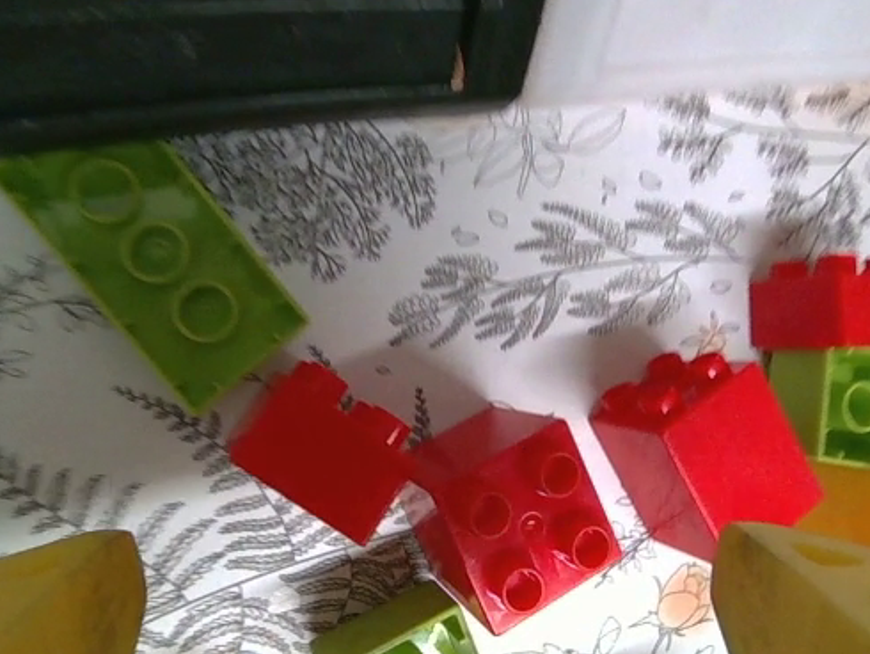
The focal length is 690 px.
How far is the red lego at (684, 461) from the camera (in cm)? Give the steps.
Physical size ≈ 4.2 cm
Opposite edges: (628, 491), (780, 411)
Size in pixels = sqrt((780 - 628)^2 + (491 - 411)^2) = 172 px
Distance = focal length * physical size / size in pixels = 690 * 4.2 / 172 = 16.8 cm
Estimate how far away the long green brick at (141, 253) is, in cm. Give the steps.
Physical size ≈ 3.1 cm
Opposite edges: (93, 294), (209, 196)
Size in pixels = sqrt((209 - 93)^2 + (294 - 196)^2) = 152 px
Distance = focal length * physical size / size in pixels = 690 * 3.1 / 152 = 14.1 cm
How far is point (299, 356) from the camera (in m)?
0.162
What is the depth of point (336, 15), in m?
0.125
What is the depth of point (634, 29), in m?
0.147
